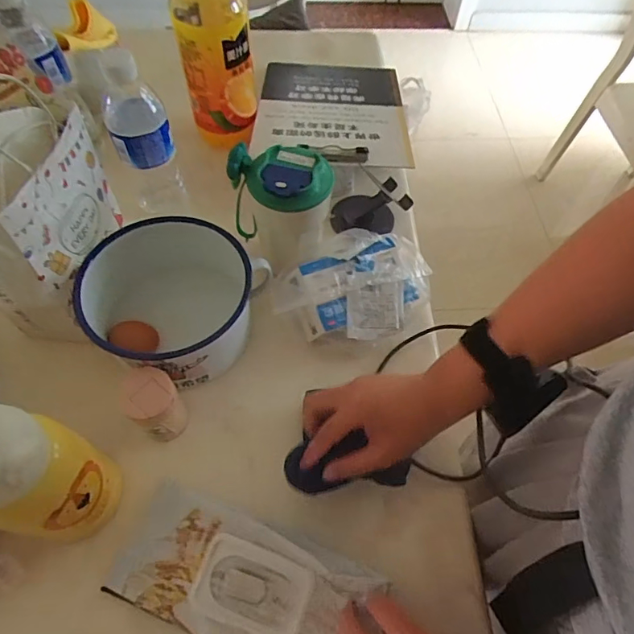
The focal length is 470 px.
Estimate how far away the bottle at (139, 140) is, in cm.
53.0
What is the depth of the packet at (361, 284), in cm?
54.6
